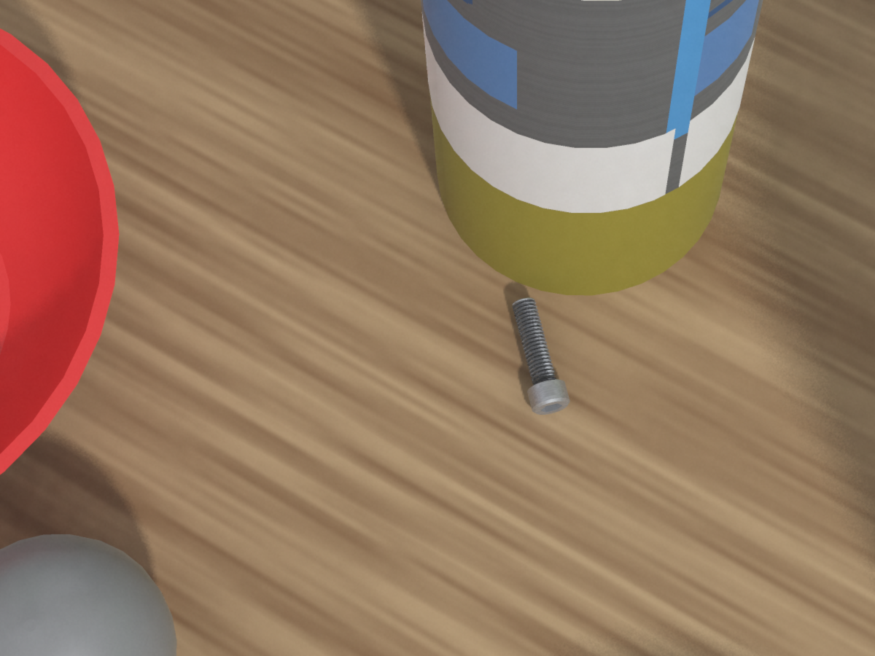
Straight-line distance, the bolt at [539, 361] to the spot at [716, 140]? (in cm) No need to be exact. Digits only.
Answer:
6
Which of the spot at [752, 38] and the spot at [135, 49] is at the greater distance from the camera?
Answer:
spot at [135, 49]
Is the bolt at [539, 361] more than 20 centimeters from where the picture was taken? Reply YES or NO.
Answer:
YES.
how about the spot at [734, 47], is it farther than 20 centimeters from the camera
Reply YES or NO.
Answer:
YES.
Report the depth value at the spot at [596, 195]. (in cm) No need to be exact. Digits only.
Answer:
36
